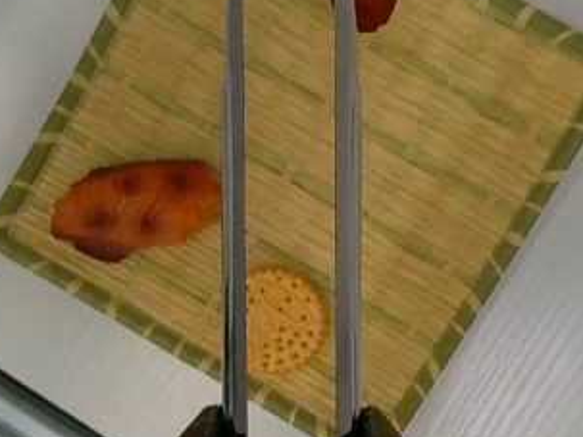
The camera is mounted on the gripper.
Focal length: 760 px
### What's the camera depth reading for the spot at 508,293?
34 cm

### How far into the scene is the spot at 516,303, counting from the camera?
34 cm

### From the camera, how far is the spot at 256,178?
35 cm

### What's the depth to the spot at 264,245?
35 cm

